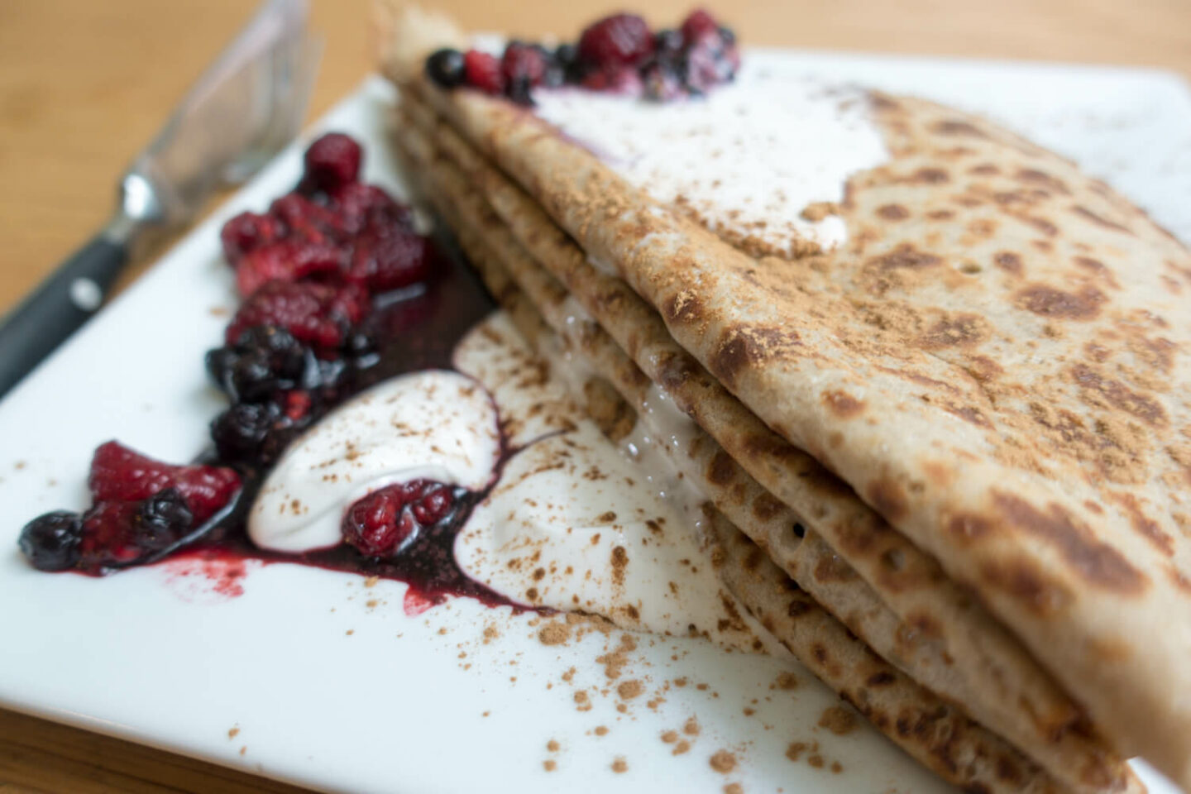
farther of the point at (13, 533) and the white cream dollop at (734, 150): The white cream dollop at (734, 150).
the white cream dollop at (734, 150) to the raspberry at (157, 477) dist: 12.0 centimeters.
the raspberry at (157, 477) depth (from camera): 18.2 centimeters.
